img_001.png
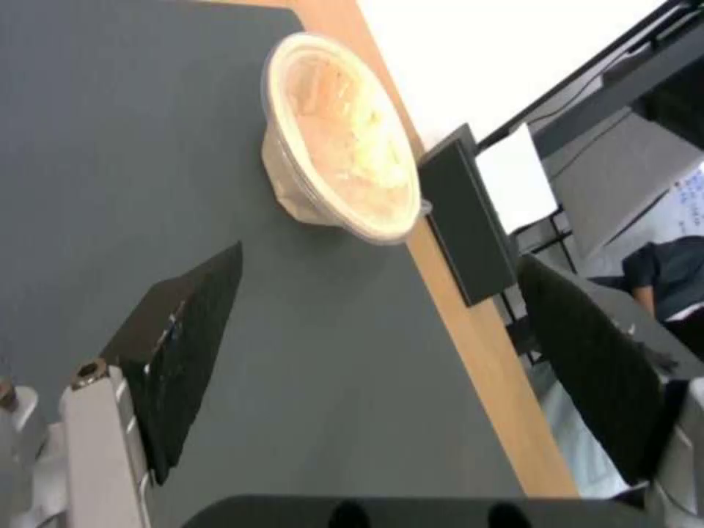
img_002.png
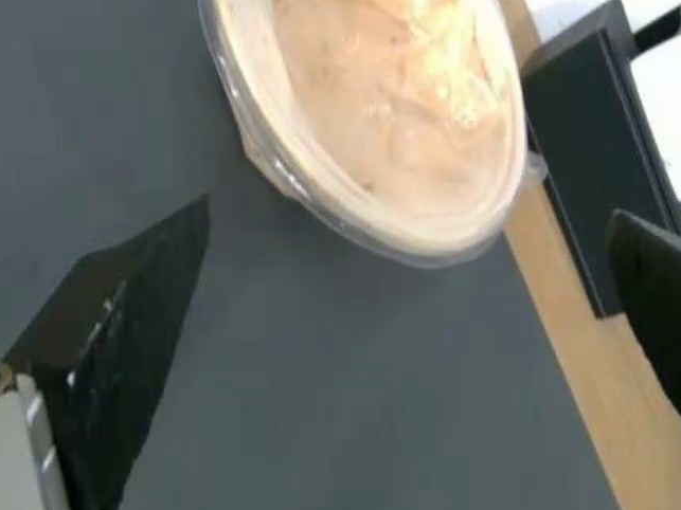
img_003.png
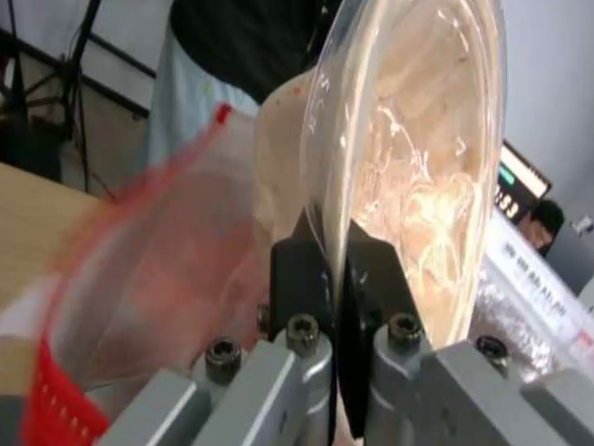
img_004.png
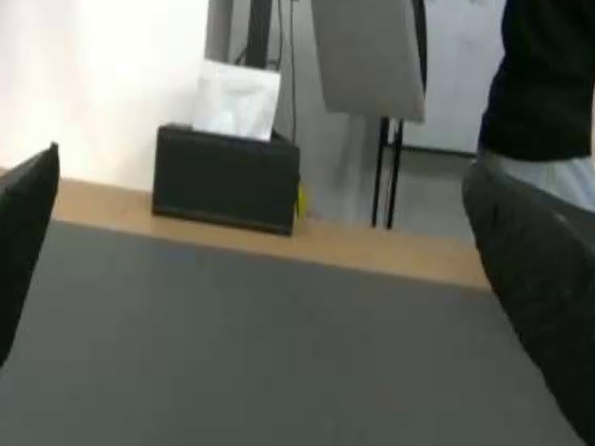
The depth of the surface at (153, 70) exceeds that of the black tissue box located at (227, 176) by 12 cm.
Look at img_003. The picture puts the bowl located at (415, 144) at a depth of 18 cm.
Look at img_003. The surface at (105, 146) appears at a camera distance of 215 cm.
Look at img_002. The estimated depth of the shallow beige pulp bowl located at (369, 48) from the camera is 27 cm.
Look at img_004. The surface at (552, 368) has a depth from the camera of 11 cm.
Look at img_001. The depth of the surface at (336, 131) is 36 cm.
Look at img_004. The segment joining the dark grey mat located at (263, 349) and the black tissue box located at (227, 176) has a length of 34 cm.
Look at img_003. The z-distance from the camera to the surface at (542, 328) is 28 cm.
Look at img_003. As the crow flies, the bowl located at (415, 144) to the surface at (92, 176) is 203 cm.
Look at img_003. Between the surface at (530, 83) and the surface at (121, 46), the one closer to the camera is the surface at (121, 46).
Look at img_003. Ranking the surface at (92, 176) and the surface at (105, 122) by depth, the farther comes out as the surface at (105, 122).
